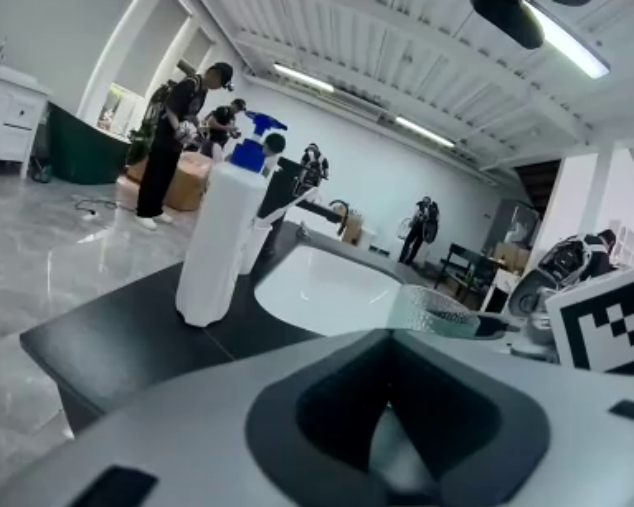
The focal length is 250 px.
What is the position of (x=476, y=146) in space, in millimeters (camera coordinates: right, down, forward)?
(2713, -1852, 3446)

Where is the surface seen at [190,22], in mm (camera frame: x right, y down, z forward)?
(-2154, -3258, 2764)

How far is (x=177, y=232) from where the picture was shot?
8.168 feet

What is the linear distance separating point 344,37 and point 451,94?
1.747 meters

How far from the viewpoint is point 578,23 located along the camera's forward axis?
0.679 m

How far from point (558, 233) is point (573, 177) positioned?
855 millimetres

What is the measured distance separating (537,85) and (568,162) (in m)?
1.396

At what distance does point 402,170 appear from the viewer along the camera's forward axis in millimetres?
4203

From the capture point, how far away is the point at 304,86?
13.690 ft

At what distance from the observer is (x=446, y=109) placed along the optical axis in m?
3.230

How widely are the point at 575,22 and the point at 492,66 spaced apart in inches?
40.43

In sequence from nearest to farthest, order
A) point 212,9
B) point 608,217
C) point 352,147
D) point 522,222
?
point 608,217 < point 212,9 < point 522,222 < point 352,147

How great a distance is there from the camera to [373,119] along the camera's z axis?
4049 mm

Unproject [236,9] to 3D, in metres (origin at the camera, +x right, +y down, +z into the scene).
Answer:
(-1.476, -3.517, 2.755)

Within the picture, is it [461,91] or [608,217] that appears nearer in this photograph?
[608,217]

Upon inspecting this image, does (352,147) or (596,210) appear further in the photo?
(352,147)

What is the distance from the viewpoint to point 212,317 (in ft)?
0.780

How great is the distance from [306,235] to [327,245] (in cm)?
7.6

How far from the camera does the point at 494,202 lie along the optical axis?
387.0 cm

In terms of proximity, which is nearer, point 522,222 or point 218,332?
point 218,332

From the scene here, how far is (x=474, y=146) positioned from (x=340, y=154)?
2.486 meters

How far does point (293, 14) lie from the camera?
2.476 metres

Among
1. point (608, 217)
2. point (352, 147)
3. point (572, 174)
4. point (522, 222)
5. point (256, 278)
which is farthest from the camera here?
point (352, 147)
